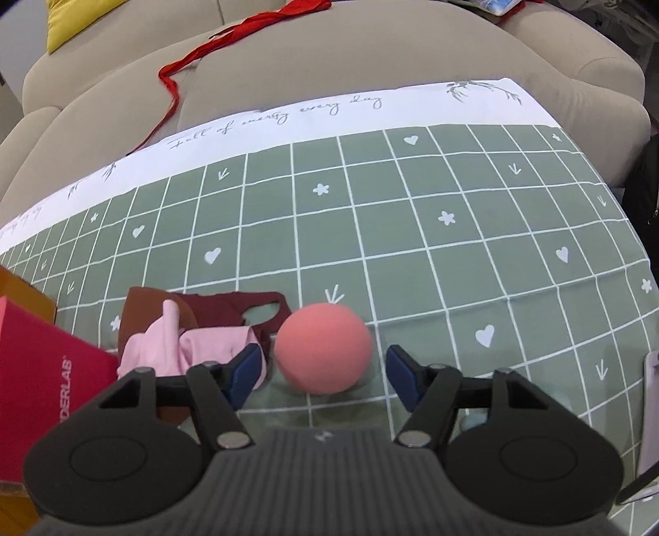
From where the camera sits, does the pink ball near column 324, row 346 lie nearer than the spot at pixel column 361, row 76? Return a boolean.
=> true
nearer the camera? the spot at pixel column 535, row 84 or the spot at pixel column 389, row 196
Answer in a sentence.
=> Between the spot at pixel column 535, row 84 and the spot at pixel column 389, row 196, the lens is nearest to the spot at pixel column 389, row 196.
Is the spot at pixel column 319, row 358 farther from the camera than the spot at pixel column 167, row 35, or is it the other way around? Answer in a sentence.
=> As for the spot at pixel column 319, row 358 and the spot at pixel column 167, row 35, the farther away is the spot at pixel column 167, row 35.
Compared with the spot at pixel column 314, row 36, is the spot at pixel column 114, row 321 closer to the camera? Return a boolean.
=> true
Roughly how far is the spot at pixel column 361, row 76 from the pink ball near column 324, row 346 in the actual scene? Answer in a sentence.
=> The vector from the spot at pixel column 361, row 76 to the pink ball near column 324, row 346 has a length of 15.5 inches.
